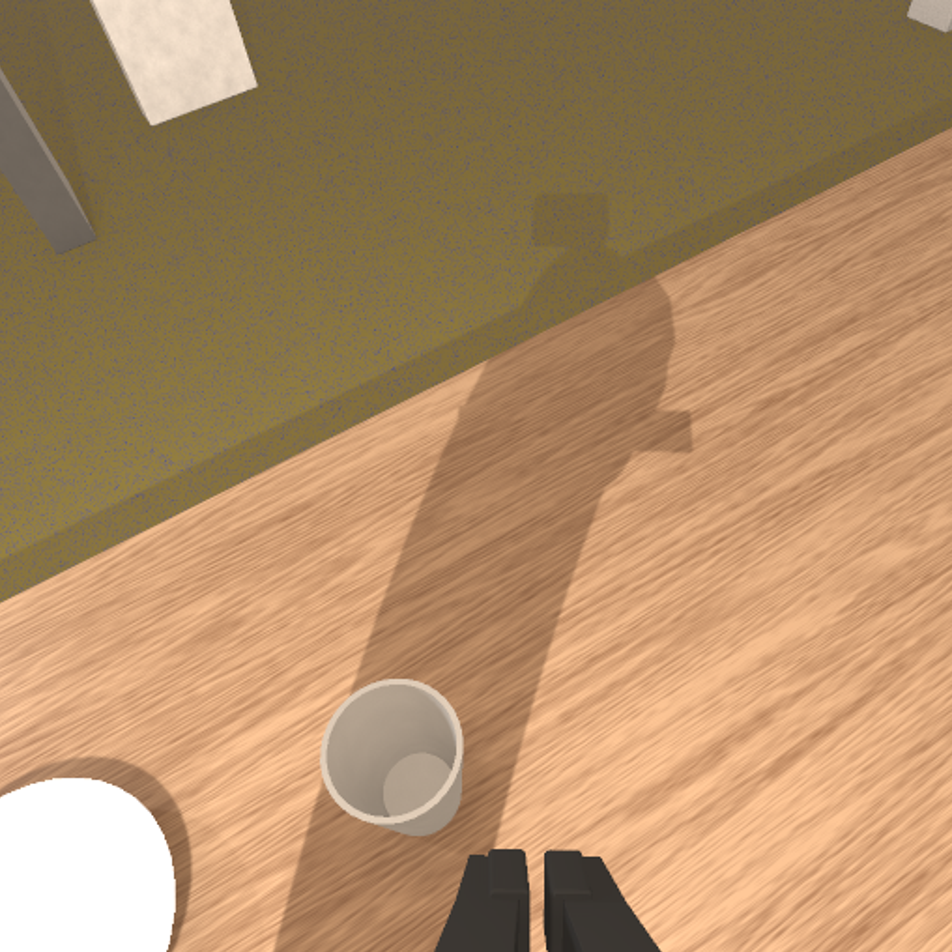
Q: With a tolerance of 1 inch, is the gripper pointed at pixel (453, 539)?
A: No.
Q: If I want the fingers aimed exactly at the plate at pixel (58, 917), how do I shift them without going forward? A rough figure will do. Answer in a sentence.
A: Move 9 inches to the left and 6 inches down.
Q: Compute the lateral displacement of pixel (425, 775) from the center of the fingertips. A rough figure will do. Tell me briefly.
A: 2 inches to the left, roughly.
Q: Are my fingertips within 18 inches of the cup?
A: Yes.
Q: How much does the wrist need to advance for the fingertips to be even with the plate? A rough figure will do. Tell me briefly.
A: Roughly 9 inches.
